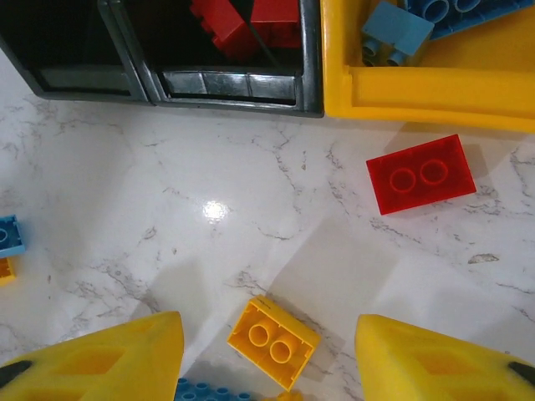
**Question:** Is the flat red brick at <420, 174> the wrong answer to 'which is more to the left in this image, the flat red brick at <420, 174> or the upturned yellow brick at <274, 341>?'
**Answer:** yes

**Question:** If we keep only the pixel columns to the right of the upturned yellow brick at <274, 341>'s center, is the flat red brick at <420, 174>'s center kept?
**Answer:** yes

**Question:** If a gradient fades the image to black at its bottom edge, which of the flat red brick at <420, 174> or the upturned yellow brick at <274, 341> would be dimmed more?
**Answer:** the upturned yellow brick

